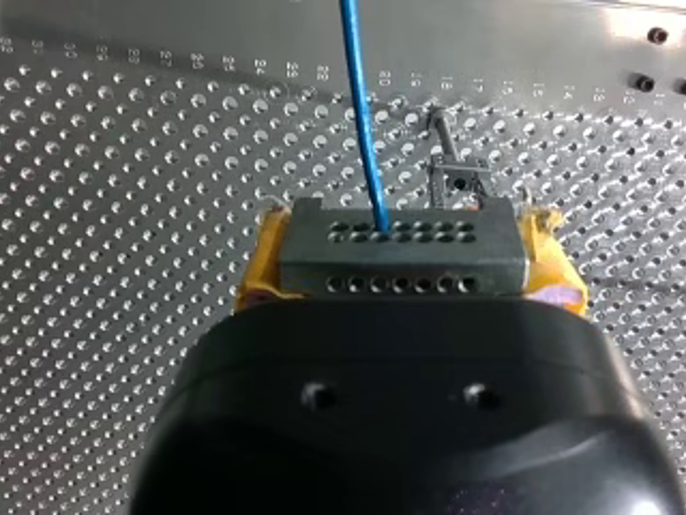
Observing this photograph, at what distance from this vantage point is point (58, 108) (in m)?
0.438

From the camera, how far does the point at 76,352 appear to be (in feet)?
1.732

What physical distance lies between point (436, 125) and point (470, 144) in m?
0.032

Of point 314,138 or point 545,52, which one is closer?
point 545,52

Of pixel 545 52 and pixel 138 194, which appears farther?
pixel 138 194

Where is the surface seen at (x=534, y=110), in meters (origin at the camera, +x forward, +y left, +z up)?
(0.419, -0.127, 0.097)

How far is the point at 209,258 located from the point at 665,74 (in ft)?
1.108

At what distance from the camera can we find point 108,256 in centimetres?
48.6

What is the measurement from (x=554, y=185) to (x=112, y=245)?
0.322 meters

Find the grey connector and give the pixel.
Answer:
[401,262]

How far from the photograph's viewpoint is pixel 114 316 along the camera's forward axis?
0.510 m

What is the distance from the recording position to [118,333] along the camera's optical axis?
1.697 feet

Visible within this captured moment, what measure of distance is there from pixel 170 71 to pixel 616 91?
0.947 feet

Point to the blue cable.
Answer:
[361,106]

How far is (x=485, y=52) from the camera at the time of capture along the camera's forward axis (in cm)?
40.5

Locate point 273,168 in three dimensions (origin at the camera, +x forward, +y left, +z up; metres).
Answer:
(0.448, 0.048, 0.061)

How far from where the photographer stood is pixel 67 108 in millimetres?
438

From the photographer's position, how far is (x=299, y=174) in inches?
17.67

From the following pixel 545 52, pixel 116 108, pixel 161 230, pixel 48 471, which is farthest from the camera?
pixel 48 471
